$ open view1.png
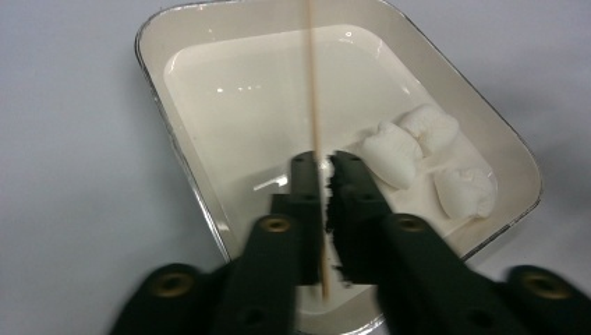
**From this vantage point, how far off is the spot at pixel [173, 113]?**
12 centimetres

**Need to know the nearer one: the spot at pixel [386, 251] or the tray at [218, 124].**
the spot at pixel [386, 251]

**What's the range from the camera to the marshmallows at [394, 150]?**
12 centimetres

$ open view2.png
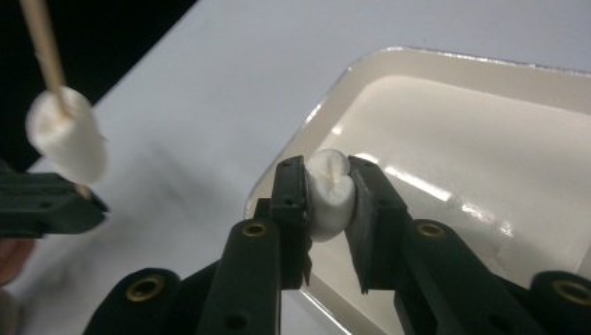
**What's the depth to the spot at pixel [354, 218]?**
9 centimetres

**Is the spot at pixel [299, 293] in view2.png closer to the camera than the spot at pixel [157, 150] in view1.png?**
nope

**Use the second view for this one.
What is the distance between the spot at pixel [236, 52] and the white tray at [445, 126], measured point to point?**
22 centimetres

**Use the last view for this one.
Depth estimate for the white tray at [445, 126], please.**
17 centimetres

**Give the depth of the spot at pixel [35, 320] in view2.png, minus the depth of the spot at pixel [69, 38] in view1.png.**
10 centimetres

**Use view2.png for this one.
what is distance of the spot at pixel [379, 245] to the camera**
8 centimetres

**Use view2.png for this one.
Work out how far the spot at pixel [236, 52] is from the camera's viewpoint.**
31 centimetres

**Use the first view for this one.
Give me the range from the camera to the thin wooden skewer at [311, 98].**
15 centimetres

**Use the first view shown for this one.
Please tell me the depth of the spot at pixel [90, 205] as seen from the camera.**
10 centimetres

